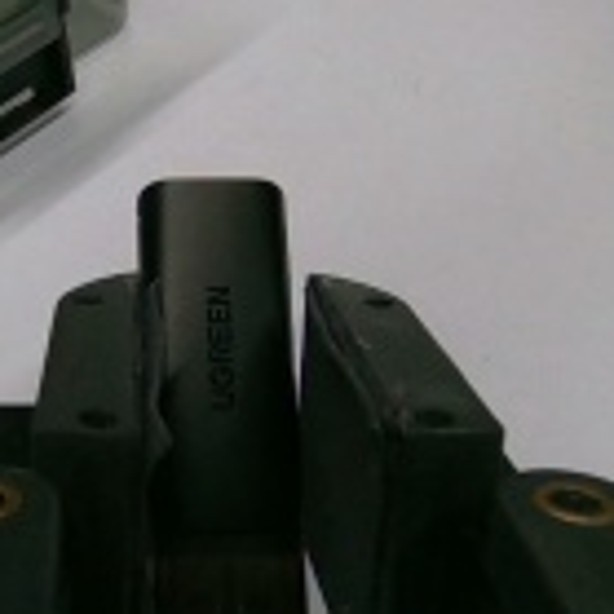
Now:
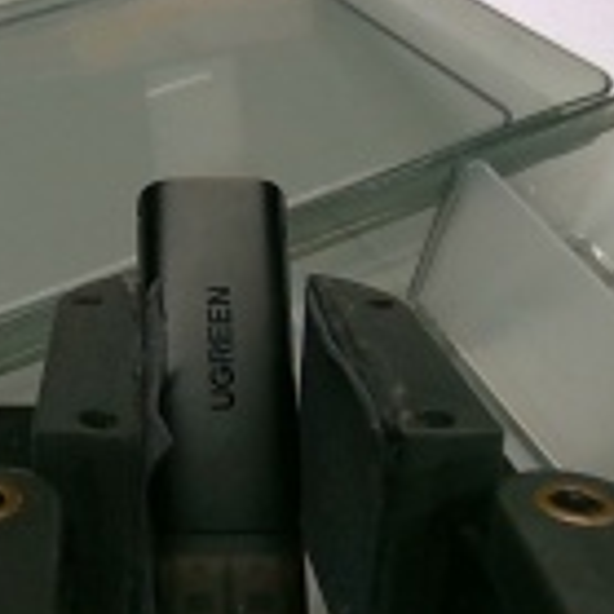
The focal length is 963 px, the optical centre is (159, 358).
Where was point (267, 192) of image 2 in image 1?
on the gripper
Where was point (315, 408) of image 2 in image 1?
on the gripper
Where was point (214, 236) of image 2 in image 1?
moved
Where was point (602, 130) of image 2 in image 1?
out of view
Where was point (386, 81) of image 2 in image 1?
out of view
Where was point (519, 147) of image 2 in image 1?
out of view
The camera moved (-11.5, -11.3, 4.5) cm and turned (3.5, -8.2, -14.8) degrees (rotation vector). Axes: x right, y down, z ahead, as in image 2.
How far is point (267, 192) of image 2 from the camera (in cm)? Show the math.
In image 1: it moves with the camera, so can't triangulate
Estimated depth ≈ 10.5 cm
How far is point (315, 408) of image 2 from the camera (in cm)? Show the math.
In image 1: it moves with the camera, so can't triangulate
Estimated depth ≈ 9.4 cm
